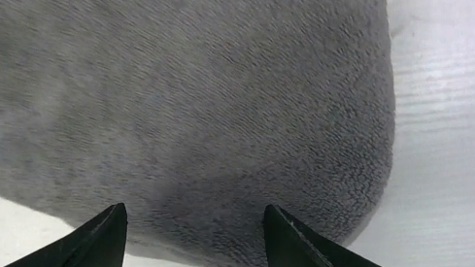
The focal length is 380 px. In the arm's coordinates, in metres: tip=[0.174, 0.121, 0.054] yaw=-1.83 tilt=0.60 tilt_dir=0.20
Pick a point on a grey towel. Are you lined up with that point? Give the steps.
Grey towel: pixel (193, 77)
Where the gripper would land if it went straight down: (219, 179)
Gap right in the image ~ -0.013 m
Gap up in the image ~ 0.048 m
Image right, in the arm's axes = (cos(yaw), sin(yaw)) = (cos(-1.83), sin(-1.83)) = (-0.256, -0.967)
Image up, in the arm's axes = (-sin(yaw), cos(yaw)) = (0.967, -0.256)
Move = gap right * image right + gap up * image up = -0.013 * (-0.256, -0.967) + 0.048 * (0.967, -0.256) = (0.050, 0.000) m
Goal = tip + move = (0.174, 0.121) + (0.050, 0.000) = (0.224, 0.121) m
Distance to move = sqrt(0.050**2 + 0.000**2) = 0.050 m
Lined up (within 0.02 m)? 0.050 >= 0.02, so no
